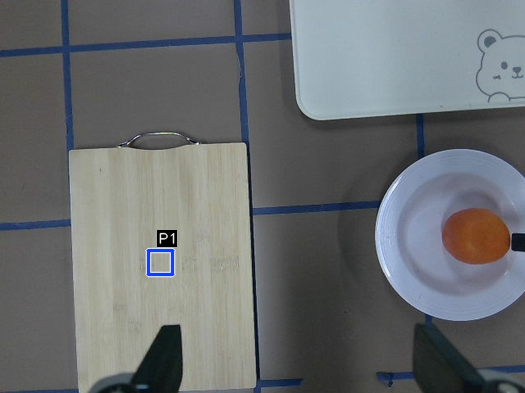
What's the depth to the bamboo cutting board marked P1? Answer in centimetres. about 51.8cm
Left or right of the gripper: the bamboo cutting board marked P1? left
